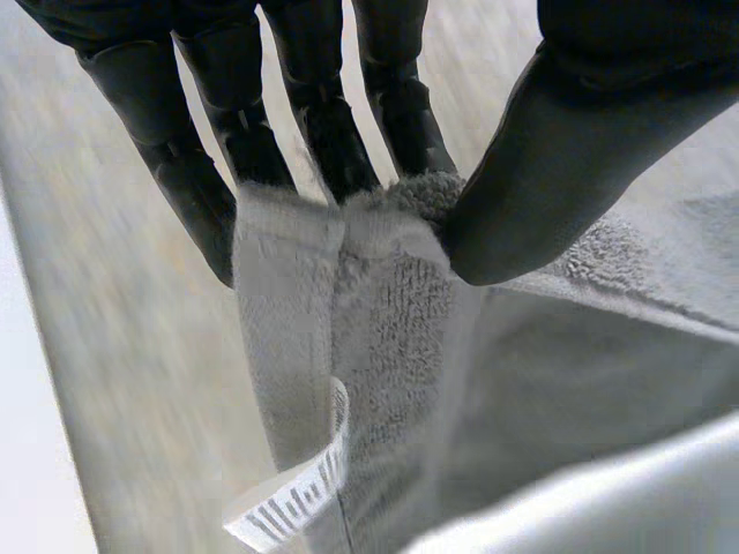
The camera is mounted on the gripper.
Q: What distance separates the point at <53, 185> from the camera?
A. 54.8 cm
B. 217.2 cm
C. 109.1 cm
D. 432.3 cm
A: A
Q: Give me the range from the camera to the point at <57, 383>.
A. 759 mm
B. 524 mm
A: B
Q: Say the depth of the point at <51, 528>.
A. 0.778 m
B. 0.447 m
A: B
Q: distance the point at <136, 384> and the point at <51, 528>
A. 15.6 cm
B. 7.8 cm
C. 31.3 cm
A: A
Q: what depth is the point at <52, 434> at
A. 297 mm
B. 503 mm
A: B
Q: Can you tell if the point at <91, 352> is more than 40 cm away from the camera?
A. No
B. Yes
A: B
